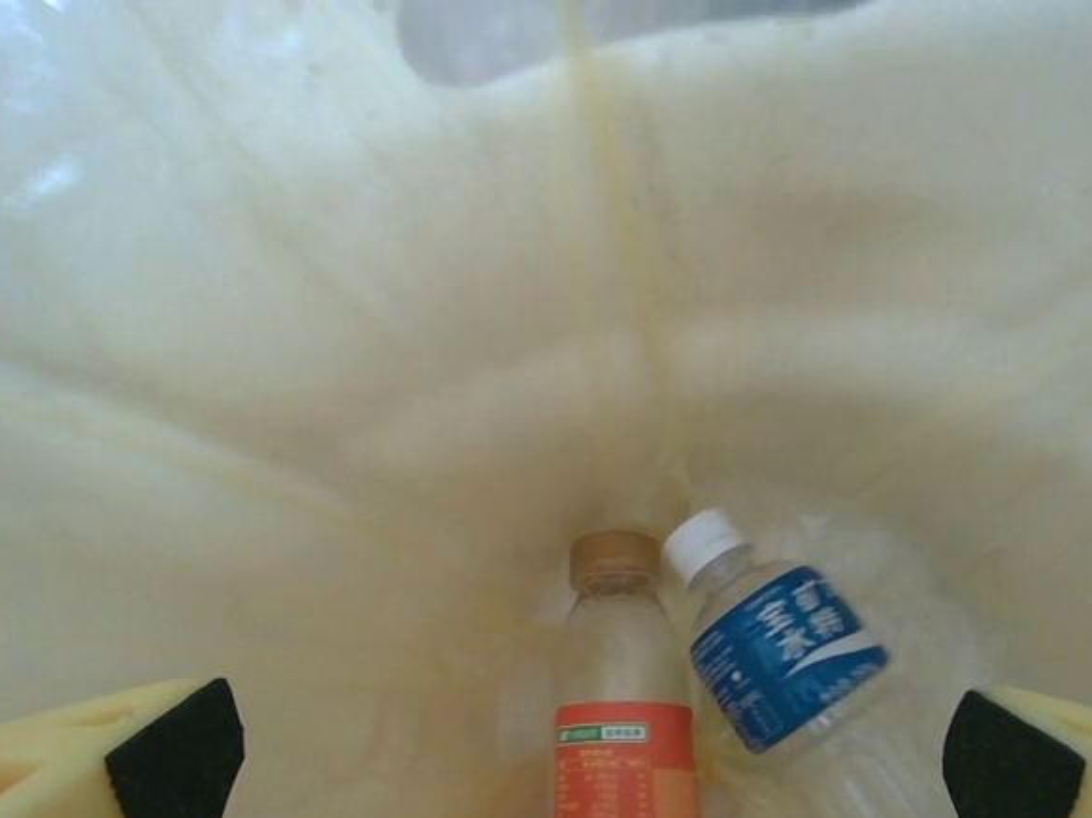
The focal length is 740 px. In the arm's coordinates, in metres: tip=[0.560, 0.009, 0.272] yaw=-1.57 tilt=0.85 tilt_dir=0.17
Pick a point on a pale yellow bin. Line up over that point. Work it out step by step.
Pale yellow bin: at (351, 328)
Where the gripper would land: (691, 731)
Gap right in the picture ≈ -0.061 m
Gap up in the picture ≈ 0.083 m
Picture right, in the arm's axes = (cos(yaw), sin(yaw)) = (cos(-1.57), sin(-1.57)) = (0.001, -1.000)
Picture up, in the arm's axes = (-sin(yaw), cos(yaw)) = (1.000, 0.001)
Move = gap right · picture right + gap up · picture up = -0.061 · (0.001, -1.000) + 0.083 · (1.000, 0.001) = (0.083, 0.061) m
Target = tip + move = (0.560, 0.009) + (0.083, 0.061) = (0.643, 0.070) m
Distance to move = √(0.083² + 0.061²) = 0.103 m
Lined up already (within 0.02 m)? 0.103 ≥ 0.02, so no
